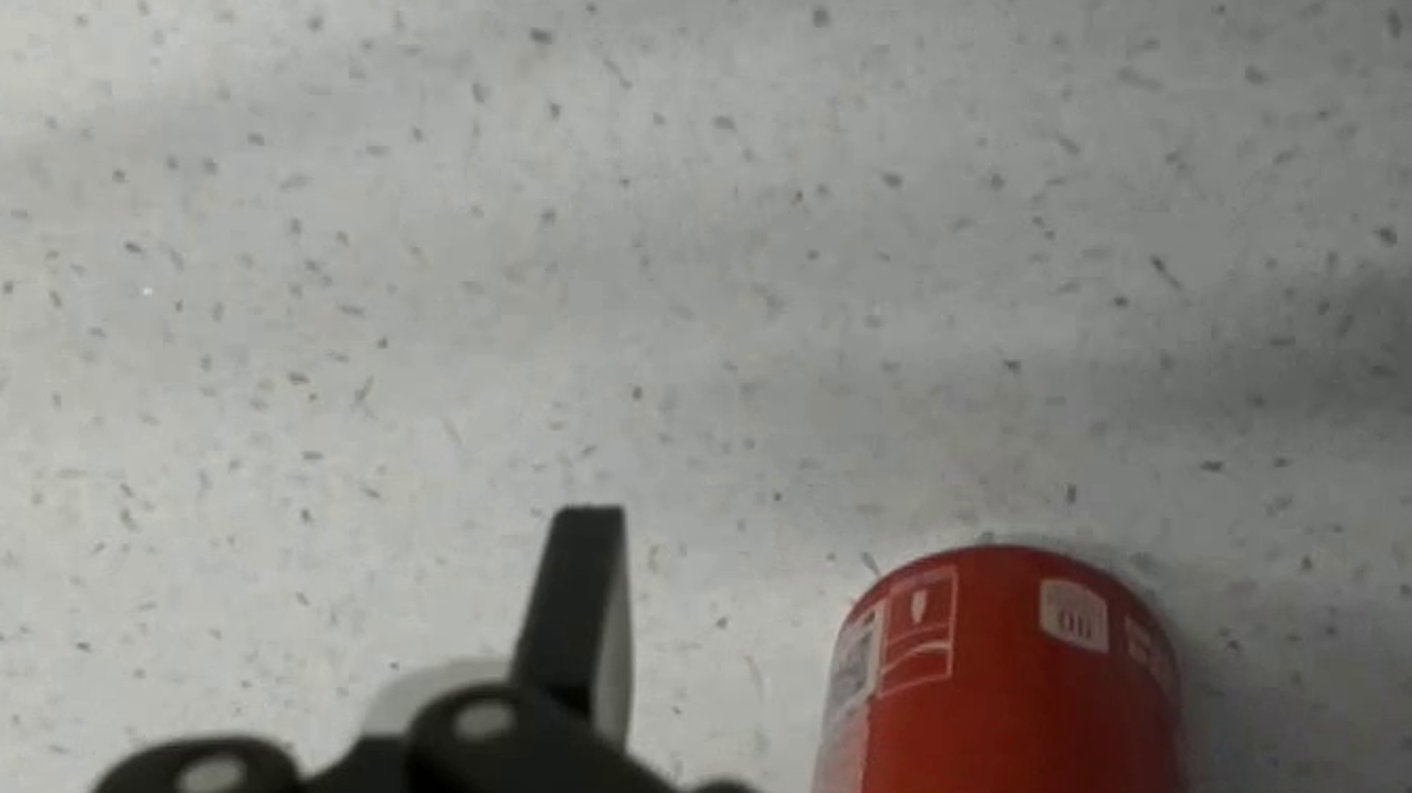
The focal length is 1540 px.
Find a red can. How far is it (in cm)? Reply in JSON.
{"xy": [1005, 762], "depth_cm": 20.7}
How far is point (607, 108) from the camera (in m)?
0.22
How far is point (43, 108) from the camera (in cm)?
23.1
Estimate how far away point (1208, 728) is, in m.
0.26
